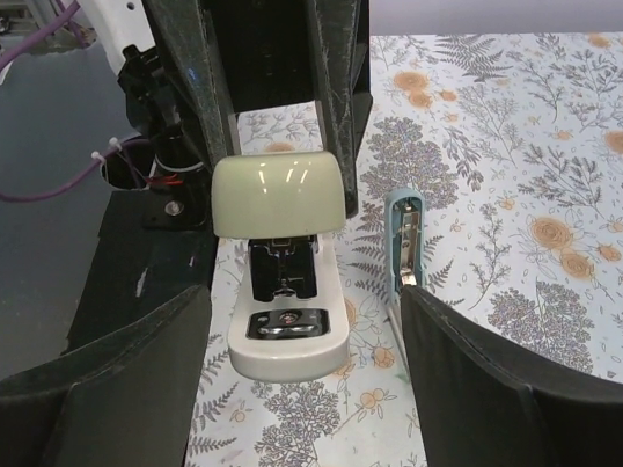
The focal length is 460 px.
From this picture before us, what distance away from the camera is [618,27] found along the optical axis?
28.23 inches

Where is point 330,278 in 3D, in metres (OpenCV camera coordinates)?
(0.005, 0.012, 0.119)

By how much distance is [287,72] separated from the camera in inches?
7.49

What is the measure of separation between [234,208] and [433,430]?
73 mm

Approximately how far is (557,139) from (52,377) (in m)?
0.59

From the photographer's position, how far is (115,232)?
47.1cm

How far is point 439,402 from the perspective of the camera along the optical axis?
10.6 centimetres

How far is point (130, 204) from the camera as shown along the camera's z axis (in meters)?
0.49

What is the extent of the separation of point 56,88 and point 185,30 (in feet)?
1.98

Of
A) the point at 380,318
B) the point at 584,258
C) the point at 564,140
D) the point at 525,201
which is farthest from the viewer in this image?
the point at 564,140

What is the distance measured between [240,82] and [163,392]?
13.3 cm

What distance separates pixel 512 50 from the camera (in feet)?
2.15

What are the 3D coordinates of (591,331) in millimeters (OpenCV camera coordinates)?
(242, 85, 391)

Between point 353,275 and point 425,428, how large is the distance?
314 millimetres

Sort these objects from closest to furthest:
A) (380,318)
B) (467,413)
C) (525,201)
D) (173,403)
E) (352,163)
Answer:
(467,413)
(173,403)
(352,163)
(380,318)
(525,201)

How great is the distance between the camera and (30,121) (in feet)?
1.93

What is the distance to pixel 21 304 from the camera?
42.3cm

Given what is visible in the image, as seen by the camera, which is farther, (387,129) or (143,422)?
(387,129)

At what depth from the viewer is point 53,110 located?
60.1 cm

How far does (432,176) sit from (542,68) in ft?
0.90

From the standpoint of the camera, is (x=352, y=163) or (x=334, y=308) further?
(x=352, y=163)

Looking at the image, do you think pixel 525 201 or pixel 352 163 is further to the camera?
pixel 525 201

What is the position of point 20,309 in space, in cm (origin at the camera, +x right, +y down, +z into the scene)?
(-27.2, 7.1, 41.9)
